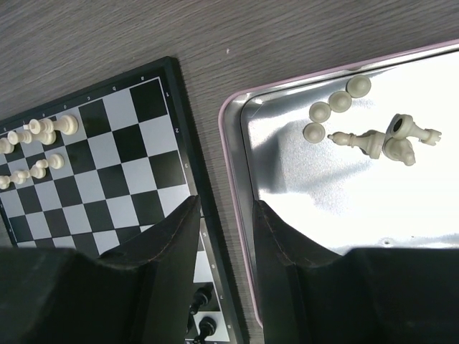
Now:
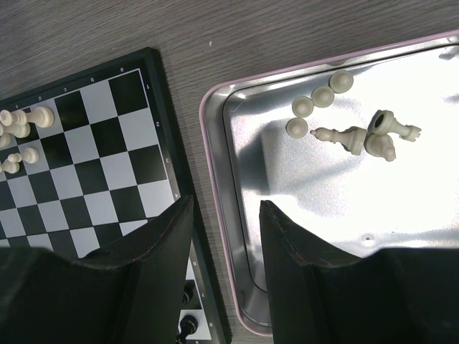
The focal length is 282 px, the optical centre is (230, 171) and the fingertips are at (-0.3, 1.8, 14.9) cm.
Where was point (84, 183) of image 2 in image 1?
[107, 188]
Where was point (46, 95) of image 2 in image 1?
[70, 104]
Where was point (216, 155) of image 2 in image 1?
[234, 160]
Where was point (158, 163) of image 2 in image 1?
[177, 168]
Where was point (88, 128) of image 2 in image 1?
[110, 135]
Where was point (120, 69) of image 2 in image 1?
[141, 77]
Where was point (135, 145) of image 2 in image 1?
[155, 151]
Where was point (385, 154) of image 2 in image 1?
[404, 159]
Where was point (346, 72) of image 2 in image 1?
[364, 77]
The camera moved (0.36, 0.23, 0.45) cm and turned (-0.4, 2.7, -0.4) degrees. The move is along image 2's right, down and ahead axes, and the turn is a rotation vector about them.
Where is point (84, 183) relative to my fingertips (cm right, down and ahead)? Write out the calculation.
Same point in image 1: (107, 188)
Lens distortion: small
Without the rotation = (107, 188) rotated by (0.4, -2.7, 0.4) degrees = (91, 185)
Disparity in x = 91 - 84 = 7 px, too small to triangulate
Depth by eye ≈ 26.9 cm
Right of the camera = (x - centre x) · depth / focal length = (84 - 230) · 26.9 / 282 = -13.9 cm
Down from the camera = (y - centre y) · depth / focal length = (183 - 171) · 26.9 / 282 = 1.1 cm
From the fingertips = (right, down, depth) - fingertips = (-13.9, 1.1, 26.9) - (-0.3, 1.8, 14.9) = (-13.6, -0.7, 12.0) cm
Would closing now pinch that exact spot? no
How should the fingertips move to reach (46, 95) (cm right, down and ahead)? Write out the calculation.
Same point in image 1: (70, 104)
Lens distortion: small
Without the rotation = (70, 104) rotated by (0.4, -2.7, 0.4) degrees = (52, 99)
Disparity in x = 52 - 46 = 6 px, too small to triangulate
Depth by eye ≈ 26.1 cm
Right of the camera ≈ -17.3 cm
Down from the camera ≈ -7.1 cm
From the fingertips = (right, down, depth) - fingertips = (-17.3, -7.1, 26.1) - (-0.3, 1.8, 14.9) = (-17.0, -8.9, 11.2) cm
Would closing now pinch that exact spot? no
